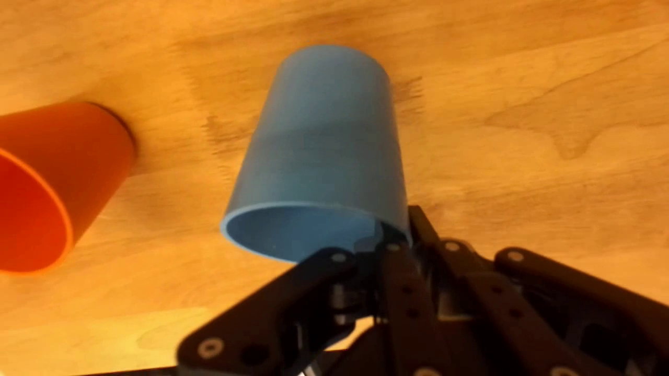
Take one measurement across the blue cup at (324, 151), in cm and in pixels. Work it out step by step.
True span ~ 6.4 cm
Endpoints: (242, 163), (398, 141)
Span in the image = sqrt((398 - 242)**2 + (163 - 141)**2) = 158 px
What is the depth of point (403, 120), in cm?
23.0
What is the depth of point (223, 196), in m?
0.265
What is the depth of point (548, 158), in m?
0.236
